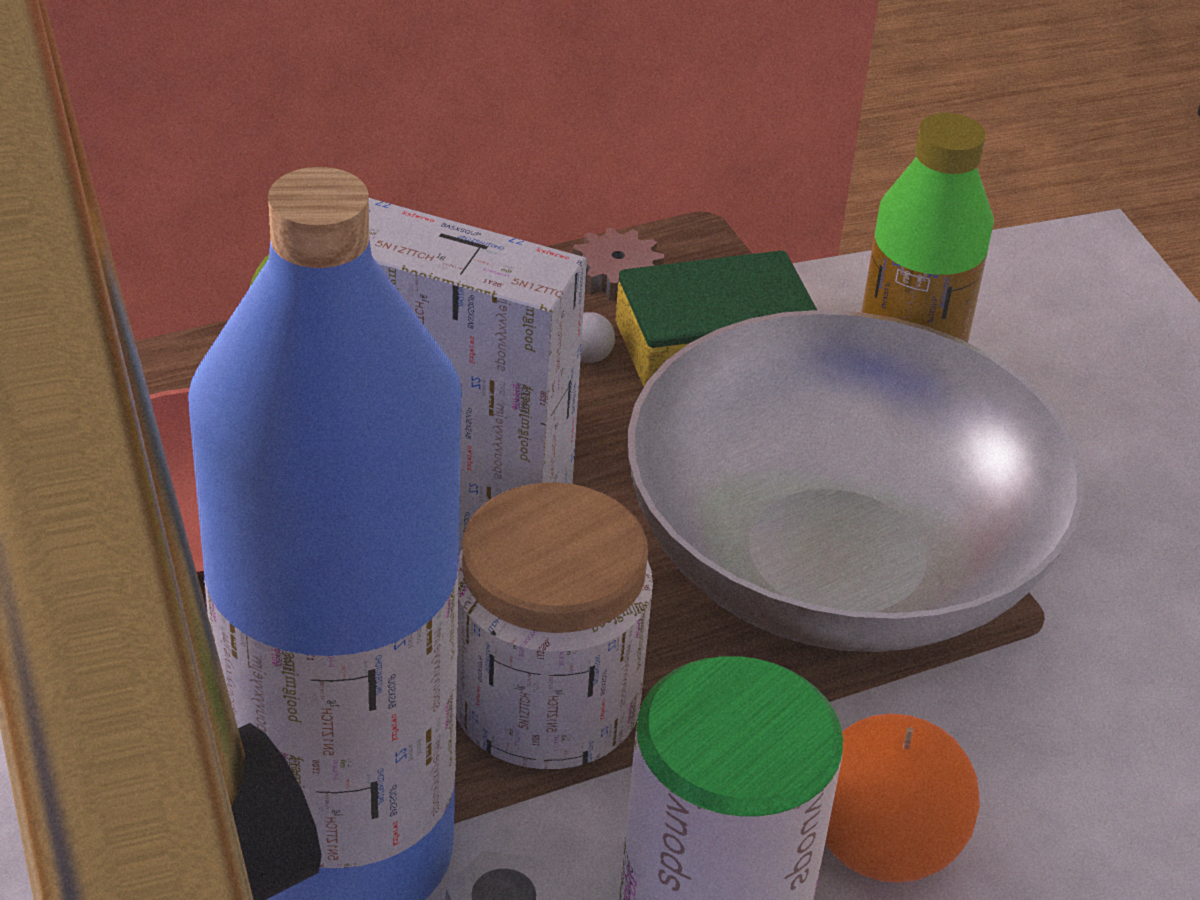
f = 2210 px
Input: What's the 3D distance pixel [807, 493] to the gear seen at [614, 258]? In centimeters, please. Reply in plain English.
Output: Looks like 18.8 cm.
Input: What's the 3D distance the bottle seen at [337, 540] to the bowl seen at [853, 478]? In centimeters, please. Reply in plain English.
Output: Looks like 39.4 cm.
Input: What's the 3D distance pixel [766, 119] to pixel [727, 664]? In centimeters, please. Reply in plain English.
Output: Looks like 79.7 cm.
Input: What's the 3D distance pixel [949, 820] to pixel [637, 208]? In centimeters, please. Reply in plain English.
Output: Looks like 78.6 cm.
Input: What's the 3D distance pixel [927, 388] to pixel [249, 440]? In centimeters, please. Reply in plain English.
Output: Looks like 44.2 cm.
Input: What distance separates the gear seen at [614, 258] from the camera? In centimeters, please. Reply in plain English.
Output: Maybe 114.4 cm.
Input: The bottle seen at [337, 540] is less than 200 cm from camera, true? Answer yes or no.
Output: Yes.
